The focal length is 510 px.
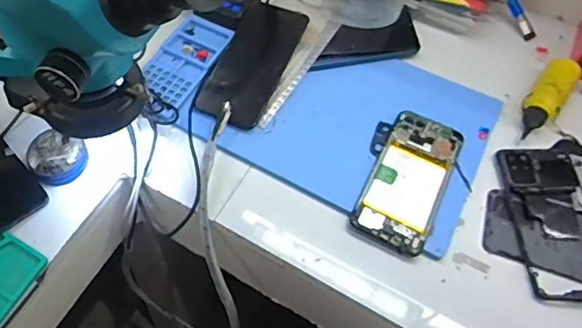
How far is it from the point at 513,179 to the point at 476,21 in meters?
0.225

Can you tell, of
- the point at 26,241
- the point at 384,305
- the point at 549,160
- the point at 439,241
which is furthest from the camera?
the point at 384,305

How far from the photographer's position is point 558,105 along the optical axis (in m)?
0.612

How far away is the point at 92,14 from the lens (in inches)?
11.38

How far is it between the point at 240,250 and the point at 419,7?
0.389 m

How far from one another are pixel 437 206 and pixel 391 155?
6.7 cm

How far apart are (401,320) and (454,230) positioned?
0.390 metres

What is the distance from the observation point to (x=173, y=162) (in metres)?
0.529

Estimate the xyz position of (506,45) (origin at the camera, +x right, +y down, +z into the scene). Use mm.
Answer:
(266, -151, 690)

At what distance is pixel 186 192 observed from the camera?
0.522 metres

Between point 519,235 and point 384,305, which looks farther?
point 384,305

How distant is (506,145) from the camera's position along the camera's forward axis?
596 millimetres

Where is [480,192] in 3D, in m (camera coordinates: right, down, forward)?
(0.190, 0.028, 0.566)

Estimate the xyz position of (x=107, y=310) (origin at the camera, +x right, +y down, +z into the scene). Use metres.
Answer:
(-0.424, 0.339, 1.142)

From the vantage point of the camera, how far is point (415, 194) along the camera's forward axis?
1.770 ft

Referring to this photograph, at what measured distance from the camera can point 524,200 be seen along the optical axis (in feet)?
1.851

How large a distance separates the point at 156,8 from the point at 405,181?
0.338 meters

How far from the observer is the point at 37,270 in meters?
0.457

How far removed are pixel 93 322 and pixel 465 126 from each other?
925 mm

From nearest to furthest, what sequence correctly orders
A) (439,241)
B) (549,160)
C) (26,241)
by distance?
(26,241), (439,241), (549,160)

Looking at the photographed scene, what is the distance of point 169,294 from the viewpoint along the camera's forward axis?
87.3 centimetres

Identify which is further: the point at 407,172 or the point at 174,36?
the point at 174,36
